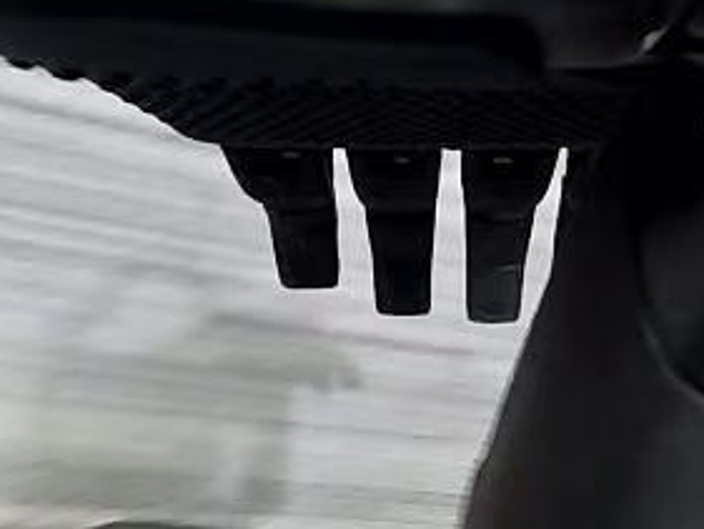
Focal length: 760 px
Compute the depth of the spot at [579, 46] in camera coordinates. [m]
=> 0.061 metres
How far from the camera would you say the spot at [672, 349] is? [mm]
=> 60 millimetres
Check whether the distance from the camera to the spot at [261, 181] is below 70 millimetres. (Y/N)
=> N
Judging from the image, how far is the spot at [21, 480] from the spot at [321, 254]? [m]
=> 0.475 metres
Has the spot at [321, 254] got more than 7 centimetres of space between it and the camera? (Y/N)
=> Y
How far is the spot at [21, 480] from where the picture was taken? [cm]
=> 55.0 centimetres
